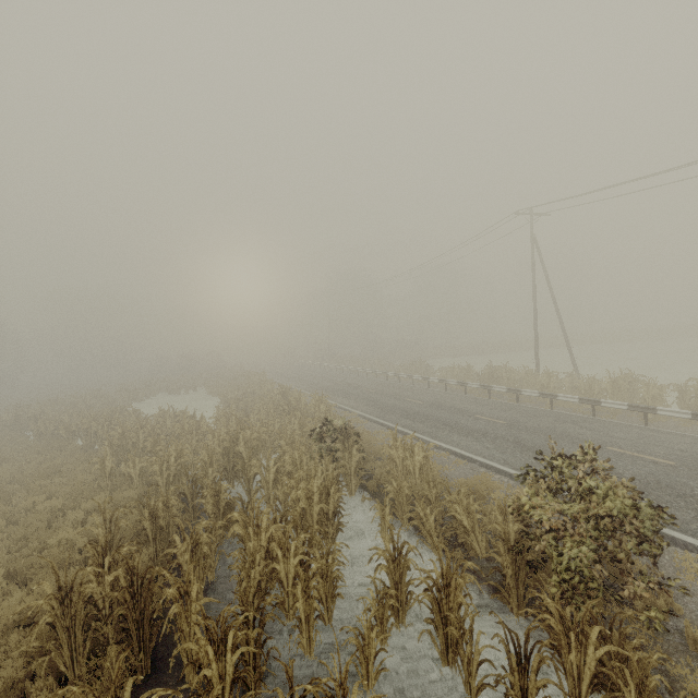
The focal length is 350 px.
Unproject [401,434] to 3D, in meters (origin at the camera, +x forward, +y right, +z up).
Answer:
(15.82, 2.40, -3.88)

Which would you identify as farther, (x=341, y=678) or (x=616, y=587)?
(x=616, y=587)

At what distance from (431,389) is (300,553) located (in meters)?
19.6

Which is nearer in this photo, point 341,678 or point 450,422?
point 341,678

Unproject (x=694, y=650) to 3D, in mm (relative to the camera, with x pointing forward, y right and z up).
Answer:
(4918, 4864, -4249)

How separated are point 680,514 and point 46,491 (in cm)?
1865

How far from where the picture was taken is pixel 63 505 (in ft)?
37.2

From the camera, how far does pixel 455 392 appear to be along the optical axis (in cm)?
2439

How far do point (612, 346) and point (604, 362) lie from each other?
1647cm

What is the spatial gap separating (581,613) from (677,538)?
4.33m

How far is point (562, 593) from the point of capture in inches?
199

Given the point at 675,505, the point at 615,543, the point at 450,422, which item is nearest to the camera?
the point at 615,543

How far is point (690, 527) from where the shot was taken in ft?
24.0

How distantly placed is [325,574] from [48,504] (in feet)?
32.9

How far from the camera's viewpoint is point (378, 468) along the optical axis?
11.4 metres

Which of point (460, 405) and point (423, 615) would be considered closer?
point (423, 615)

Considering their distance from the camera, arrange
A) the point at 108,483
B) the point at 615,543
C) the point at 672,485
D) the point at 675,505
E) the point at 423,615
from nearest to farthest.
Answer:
the point at 615,543
the point at 423,615
the point at 675,505
the point at 672,485
the point at 108,483

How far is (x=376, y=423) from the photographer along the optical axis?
58.8 ft
